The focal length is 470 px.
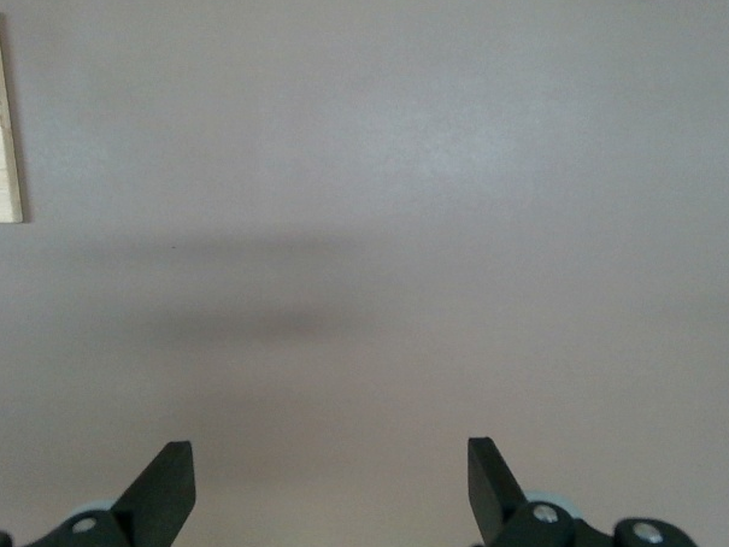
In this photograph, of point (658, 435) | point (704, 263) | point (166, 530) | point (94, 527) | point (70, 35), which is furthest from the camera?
point (658, 435)

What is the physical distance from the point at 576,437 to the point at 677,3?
0.542 meters

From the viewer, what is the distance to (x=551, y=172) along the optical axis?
1.841 feet

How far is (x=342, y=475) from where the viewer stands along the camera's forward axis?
638 mm

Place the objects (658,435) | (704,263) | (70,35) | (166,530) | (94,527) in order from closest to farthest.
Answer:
(94,527)
(166,530)
(70,35)
(704,263)
(658,435)

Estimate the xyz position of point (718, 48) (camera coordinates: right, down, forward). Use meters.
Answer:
(0.407, -0.258, 0.533)

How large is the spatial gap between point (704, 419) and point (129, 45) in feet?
2.844

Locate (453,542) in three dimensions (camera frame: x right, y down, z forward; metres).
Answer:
(0.127, 0.383, 0.656)

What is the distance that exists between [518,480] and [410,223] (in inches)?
15.15

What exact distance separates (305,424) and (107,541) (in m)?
0.547

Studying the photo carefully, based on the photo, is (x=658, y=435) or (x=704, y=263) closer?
(x=704, y=263)

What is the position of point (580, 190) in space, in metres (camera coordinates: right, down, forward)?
(0.262, -0.100, 0.565)

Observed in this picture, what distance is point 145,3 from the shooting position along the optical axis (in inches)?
20.87

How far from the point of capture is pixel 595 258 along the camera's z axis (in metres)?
0.580

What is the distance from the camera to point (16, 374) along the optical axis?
2.013 feet

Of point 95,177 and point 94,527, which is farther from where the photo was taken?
point 95,177

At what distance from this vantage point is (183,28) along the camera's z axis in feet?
1.754

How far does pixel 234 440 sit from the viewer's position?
0.629 m

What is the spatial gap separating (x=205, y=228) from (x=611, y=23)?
0.534m

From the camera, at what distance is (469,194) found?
0.567 meters

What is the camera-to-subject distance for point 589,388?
24.08 inches

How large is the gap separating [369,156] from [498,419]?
0.383 m
